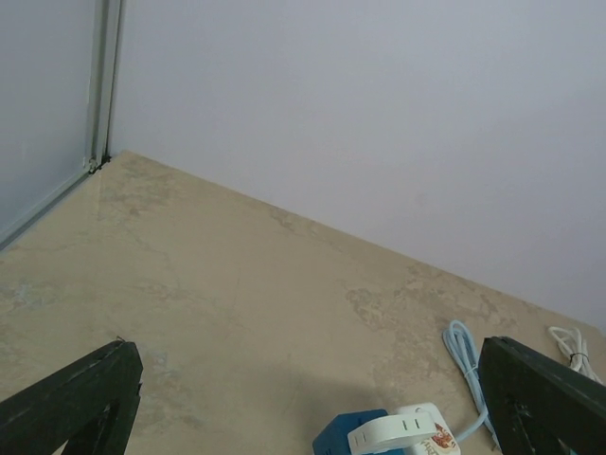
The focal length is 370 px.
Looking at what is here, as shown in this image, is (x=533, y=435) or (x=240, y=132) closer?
(x=533, y=435)

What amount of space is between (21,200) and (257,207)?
14.07 inches

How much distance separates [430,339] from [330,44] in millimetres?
487

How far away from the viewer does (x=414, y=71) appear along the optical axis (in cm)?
56.4

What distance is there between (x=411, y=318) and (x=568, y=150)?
1.271 ft

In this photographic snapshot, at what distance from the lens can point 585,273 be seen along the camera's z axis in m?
0.77

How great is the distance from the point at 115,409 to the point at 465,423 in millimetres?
536

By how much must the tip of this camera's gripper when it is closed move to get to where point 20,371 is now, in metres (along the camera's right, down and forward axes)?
(-0.266, 0.099, 0.245)

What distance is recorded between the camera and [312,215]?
730 mm

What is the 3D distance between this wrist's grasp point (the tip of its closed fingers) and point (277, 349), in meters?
0.40

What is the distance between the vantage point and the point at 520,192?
0.67 m

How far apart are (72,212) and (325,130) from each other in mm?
404

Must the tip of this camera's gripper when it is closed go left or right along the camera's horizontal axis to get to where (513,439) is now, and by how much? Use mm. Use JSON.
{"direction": "right", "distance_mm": 45}

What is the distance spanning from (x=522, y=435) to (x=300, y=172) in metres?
0.62

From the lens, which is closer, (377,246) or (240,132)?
(240,132)

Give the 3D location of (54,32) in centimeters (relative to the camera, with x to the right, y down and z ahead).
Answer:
(-30.8, -24.1, 45.1)

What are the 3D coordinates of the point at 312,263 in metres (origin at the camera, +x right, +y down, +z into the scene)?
(0.015, 0.058, 0.631)

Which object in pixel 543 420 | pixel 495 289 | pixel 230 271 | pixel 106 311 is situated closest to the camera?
pixel 543 420

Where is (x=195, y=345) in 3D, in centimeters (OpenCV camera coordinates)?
(-12.7, 13.6, 43.0)

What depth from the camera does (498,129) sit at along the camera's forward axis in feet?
1.99

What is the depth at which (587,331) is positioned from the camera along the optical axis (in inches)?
32.47

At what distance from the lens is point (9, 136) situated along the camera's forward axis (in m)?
0.44

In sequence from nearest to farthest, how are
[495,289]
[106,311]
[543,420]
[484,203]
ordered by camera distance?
[543,420] → [106,311] → [484,203] → [495,289]

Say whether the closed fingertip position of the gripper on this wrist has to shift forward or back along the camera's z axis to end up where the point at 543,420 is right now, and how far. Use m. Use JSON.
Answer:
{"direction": "back", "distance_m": 0.024}

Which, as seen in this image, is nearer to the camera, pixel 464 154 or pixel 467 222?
pixel 464 154

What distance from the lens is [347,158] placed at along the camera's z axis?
0.66 meters

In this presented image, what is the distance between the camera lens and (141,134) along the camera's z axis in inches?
25.74
